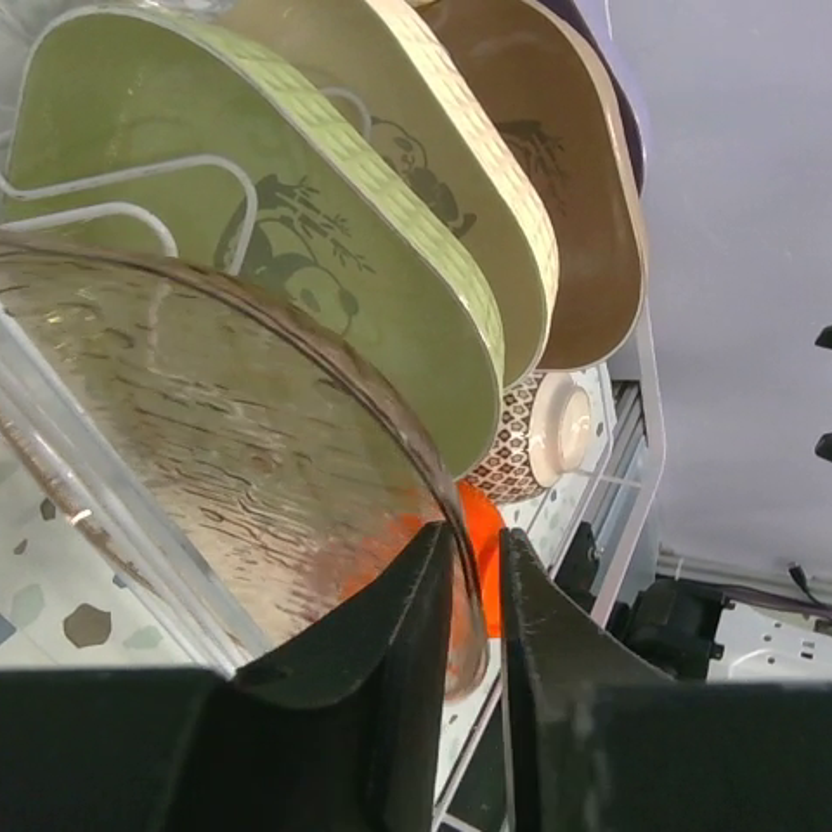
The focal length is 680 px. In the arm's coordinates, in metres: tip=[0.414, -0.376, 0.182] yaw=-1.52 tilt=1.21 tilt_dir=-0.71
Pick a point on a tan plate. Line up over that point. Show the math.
Tan plate: at (541, 82)
Spot straight below the gripper: (382, 519)
Error right in the picture ~ 0.099 m
Error up in the picture ~ 0.136 m
Picture right, in the arm's axes = (cos(yaw), sin(yaw)) = (cos(-1.52), sin(-1.52)) = (0.051, -0.999)
Picture up, in the arm's axes = (-sin(yaw), cos(yaw)) = (0.999, 0.051)
Move = error right * picture right + error up * picture up = 0.099 * (0.051, -0.999) + 0.136 * (0.999, 0.051) = (0.141, -0.092) m
Target = tip + move = (0.414, -0.376) + (0.141, -0.092) = (0.555, -0.468) m
Length of the move = sqrt(0.141**2 + (-0.092)**2) = 0.168 m
Lined up to begin with (within 0.02 m)? 0.168 >= 0.02, so no
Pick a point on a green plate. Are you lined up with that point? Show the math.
Green plate: at (129, 87)
Spot straight below the gripper: (382, 519)
Error right in the picture ~ -0.029 m
Error up in the picture ~ 0.098 m
Picture right, in the arm's axes = (cos(yaw), sin(yaw)) = (cos(-1.52), sin(-1.52)) = (0.051, -0.999)
Picture up, in the arm's axes = (-sin(yaw), cos(yaw)) = (0.999, 0.051)
Move = error right * picture right + error up * picture up = -0.029 * (0.051, -0.999) + 0.098 * (0.999, 0.051) = (0.096, 0.034) m
Target = tip + move = (0.414, -0.376) + (0.096, 0.034) = (0.510, -0.342) m
Length of the move = sqrt(0.096**2 + 0.034**2) = 0.102 m
Lined up (within 0.02 m)? 0.102 >= 0.02, so no
